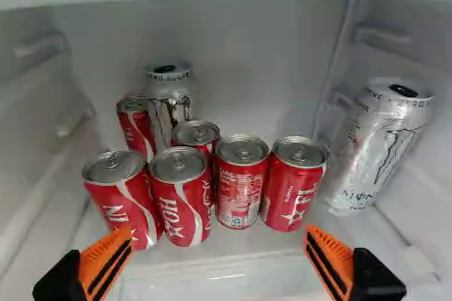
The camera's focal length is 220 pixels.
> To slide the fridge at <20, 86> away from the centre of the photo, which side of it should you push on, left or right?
right
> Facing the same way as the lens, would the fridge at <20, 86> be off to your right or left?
left
